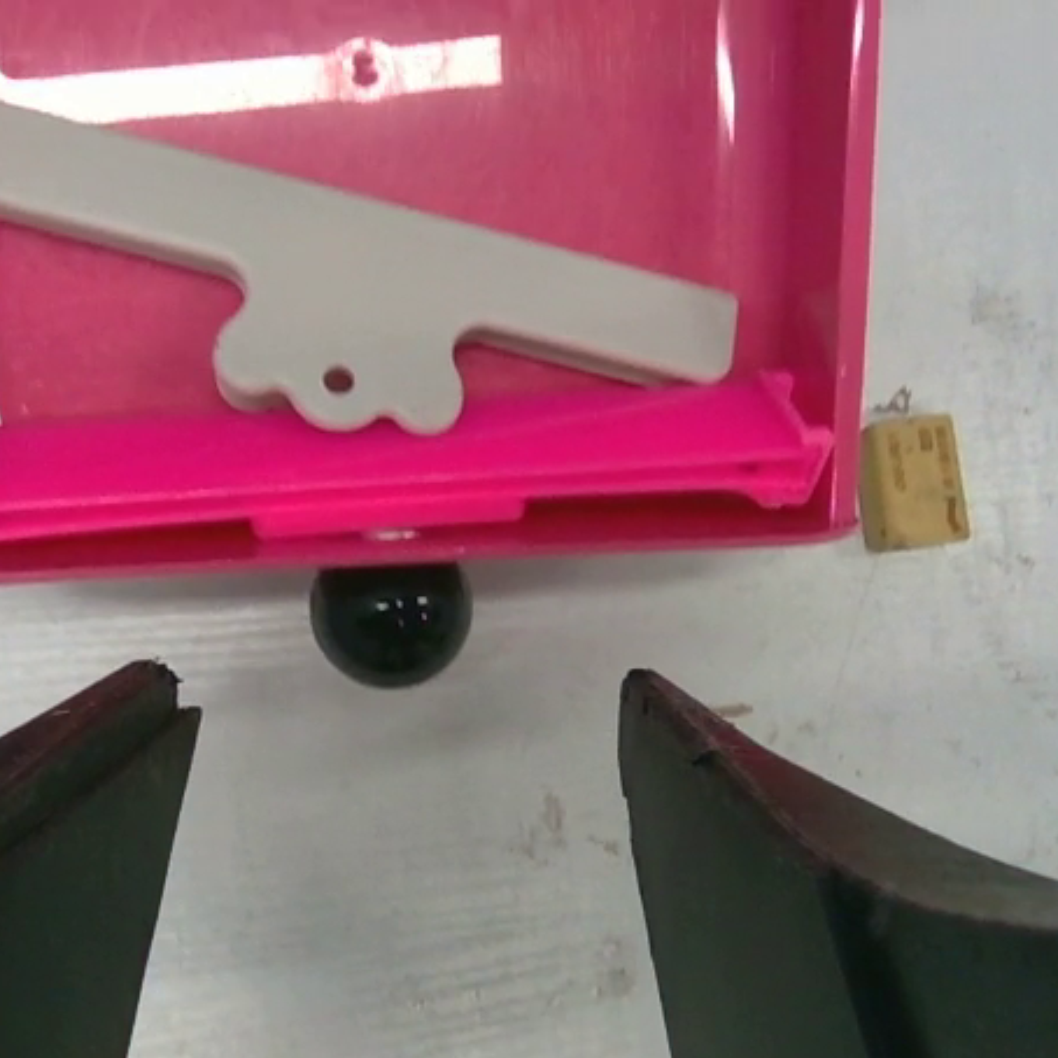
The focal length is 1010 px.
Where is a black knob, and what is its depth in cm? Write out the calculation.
Location: (390, 611)
Edge pixels: (314, 630), (469, 623)
Size in the image = sqrt((469 - 314)^2 + (630 - 623)^2) = 155 px
True size: about 2.9 cm
Distance from the camera = focal length * true size / size in the image = 1010 * 2.9 / 155 = 18.9 cm
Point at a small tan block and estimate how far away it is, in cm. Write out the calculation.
Location: (912, 511)
Edge pixels: (902, 417), (919, 546)
Size in the image = sqrt((919 - 902)^2 + (546 - 417)^2) = 130 px
True size: about 3.2 cm
Distance from the camera = focal length * true size / size in the image = 1010 * 3.2 / 130 = 24.9 cm
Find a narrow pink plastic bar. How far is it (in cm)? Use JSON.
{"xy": [89, 476], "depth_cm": 17.5}
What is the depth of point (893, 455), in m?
0.25
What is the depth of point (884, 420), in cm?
26.1
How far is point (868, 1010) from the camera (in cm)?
6.2
